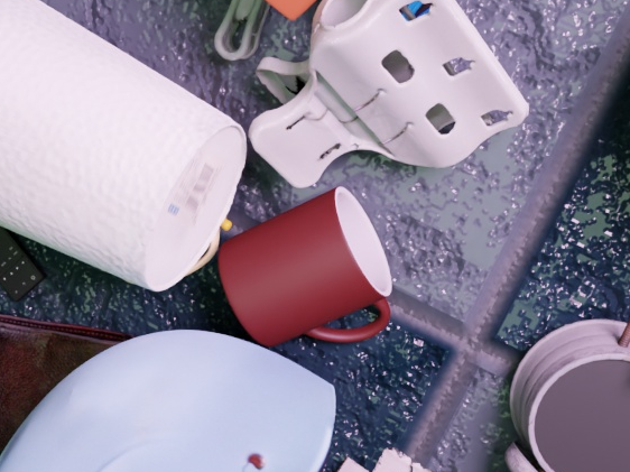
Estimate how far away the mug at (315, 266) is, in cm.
64.1
